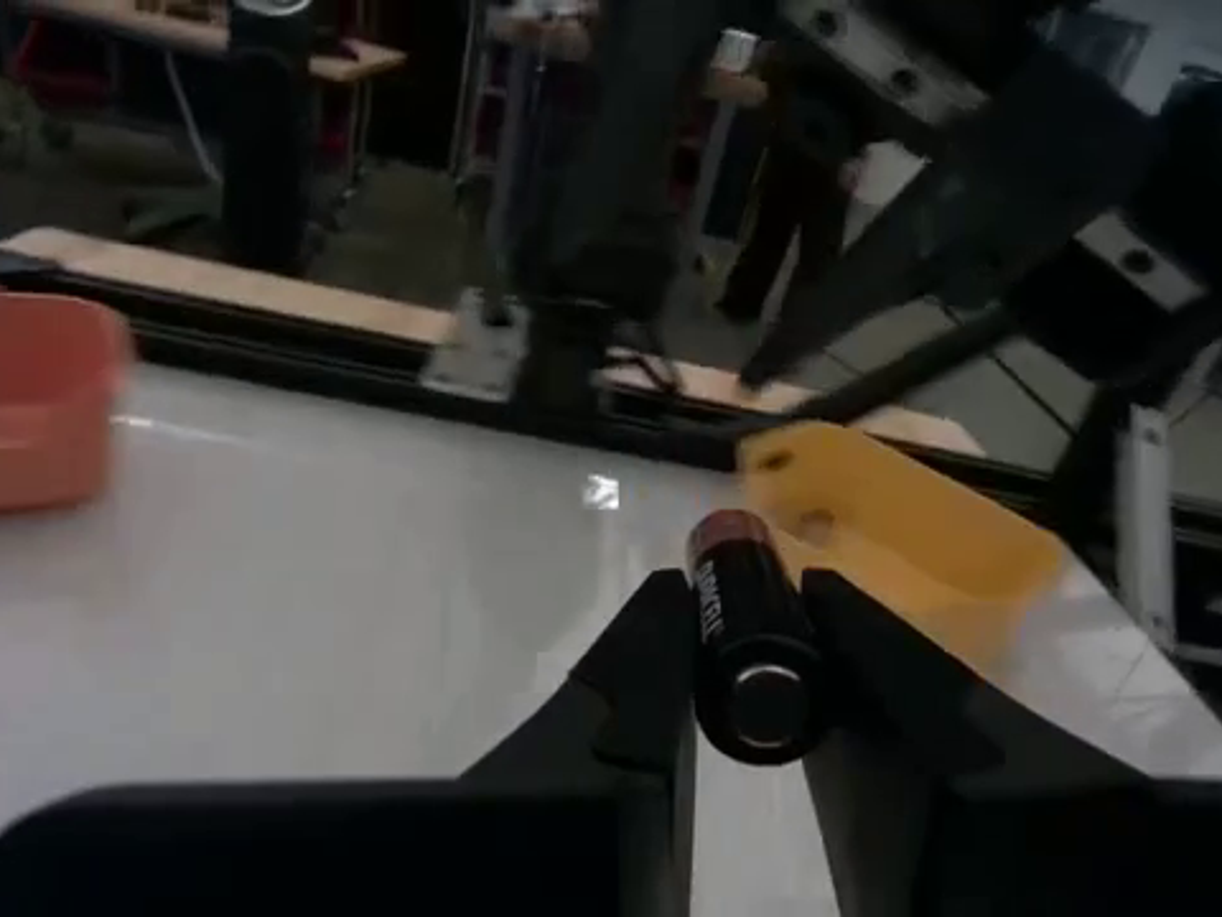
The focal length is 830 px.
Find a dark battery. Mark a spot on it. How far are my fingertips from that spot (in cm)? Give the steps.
Where the fingertips would meet: pixel (741, 610), depth ≈ 11.0 cm
Dark battery: pixel (749, 648), depth ≈ 8.2 cm
Forward = object depth - fingertip depth = 8.2 - 11.0 = -2.8 cm
Right of the fingertips ≈ -0.2 cm
Down from the fingertips ≈ -0.1 cm
Distance = √(forward² + right² + down²) = √((-2.8)² + (-0.2)² + (-0.1)²) = 2.8 cm
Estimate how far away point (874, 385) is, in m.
0.515
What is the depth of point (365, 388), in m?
0.491
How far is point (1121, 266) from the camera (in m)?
0.170
